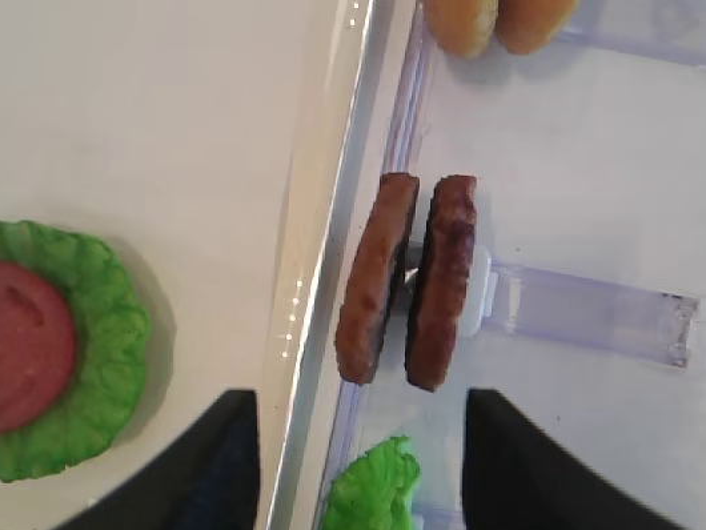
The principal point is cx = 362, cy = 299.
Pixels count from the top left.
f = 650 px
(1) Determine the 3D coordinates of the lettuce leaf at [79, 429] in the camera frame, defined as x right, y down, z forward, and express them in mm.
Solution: (-131, 60, 302)
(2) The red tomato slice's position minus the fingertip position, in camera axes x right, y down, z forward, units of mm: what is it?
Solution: (-162, -6, 175)
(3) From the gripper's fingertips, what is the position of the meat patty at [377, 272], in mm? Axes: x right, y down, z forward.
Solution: (6, -34, 106)
